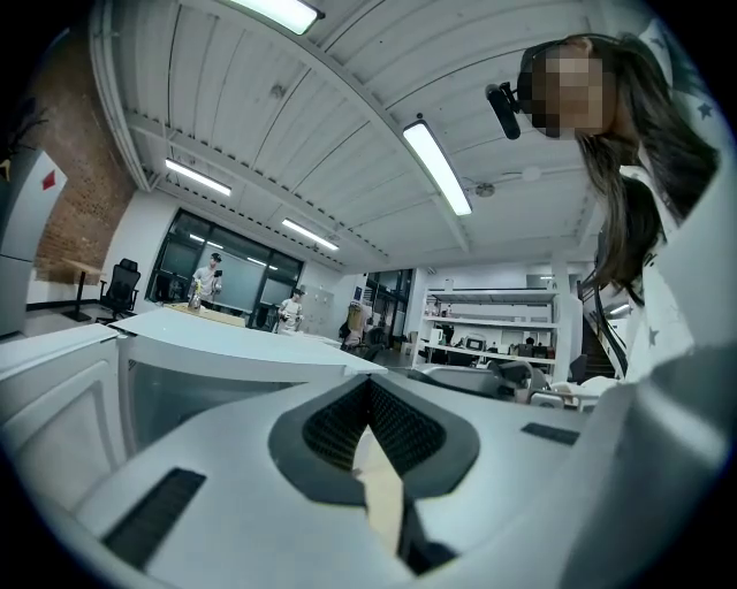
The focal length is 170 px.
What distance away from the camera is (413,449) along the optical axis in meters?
0.062

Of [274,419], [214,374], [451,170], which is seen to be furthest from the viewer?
[451,170]

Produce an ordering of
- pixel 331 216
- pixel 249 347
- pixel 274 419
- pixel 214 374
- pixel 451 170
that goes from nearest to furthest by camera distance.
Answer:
pixel 274 419 < pixel 214 374 < pixel 249 347 < pixel 451 170 < pixel 331 216

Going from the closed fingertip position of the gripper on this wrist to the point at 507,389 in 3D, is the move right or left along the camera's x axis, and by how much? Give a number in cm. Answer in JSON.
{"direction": "right", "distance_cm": 12.3}

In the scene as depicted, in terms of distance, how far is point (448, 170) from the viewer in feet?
4.481

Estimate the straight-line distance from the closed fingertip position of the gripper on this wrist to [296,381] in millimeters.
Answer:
191

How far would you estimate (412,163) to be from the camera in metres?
1.548

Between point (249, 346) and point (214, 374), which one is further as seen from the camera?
point (249, 346)

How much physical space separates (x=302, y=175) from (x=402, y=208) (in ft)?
5.067

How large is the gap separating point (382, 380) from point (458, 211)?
231.4 centimetres

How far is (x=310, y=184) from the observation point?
7.413ft

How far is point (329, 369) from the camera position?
278mm

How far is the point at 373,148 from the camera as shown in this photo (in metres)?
1.597

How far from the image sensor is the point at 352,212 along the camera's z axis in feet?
9.191

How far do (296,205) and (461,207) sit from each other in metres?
2.428

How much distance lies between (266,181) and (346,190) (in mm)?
1232

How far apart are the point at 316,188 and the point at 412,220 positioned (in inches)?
63.36

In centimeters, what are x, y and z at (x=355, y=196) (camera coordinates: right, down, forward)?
(-19.8, -144.5, 241.1)

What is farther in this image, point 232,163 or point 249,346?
point 232,163

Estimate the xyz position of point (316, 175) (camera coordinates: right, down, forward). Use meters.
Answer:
(-0.717, -1.607, 2.074)

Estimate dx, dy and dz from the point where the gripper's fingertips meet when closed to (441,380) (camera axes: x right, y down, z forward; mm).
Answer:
(48, 14, 9)

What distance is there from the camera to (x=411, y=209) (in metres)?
2.487

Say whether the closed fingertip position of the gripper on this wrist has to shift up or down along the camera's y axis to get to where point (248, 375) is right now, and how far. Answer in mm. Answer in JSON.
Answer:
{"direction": "down", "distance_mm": 55}

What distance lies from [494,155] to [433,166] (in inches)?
29.22

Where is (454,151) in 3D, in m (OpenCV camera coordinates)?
(0.891, -1.470, 1.407)

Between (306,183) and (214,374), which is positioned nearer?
(214,374)

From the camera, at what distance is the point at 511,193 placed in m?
1.652
